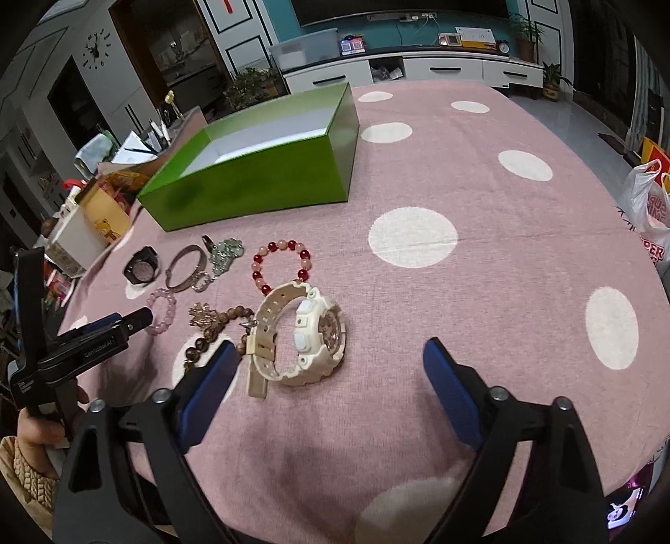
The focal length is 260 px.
Does point (350, 120) appear deeper in the image than point (348, 235)?
1: Yes
2: No
Answer: 1
how far away is the cream watch located at (306, 335) from the camera in this shot
1: 83 millimeters
2: 128 millimeters
Answer: 2
Tell me the distance between point (142, 237) and the cream watch located at (306, 335).
1: 198 millimeters
2: 381 millimeters
Answer: 2
In this photo, does point (406, 64) lie less than 600 millimeters from the point the shot was taken from?
1: Yes
2: No
Answer: 2
What's the depth to point (188, 358)?
1: 176 millimeters
2: 103 millimeters
3: 303 millimeters
Answer: 1
